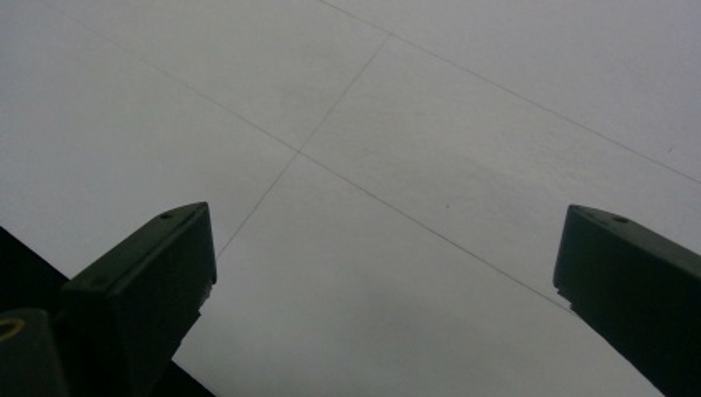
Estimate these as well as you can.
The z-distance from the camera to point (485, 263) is 16.5 centimetres.
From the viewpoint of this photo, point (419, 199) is 17.6 centimetres away.
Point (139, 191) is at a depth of 17.8 centimetres.
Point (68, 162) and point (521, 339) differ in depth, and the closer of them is point (521, 339).
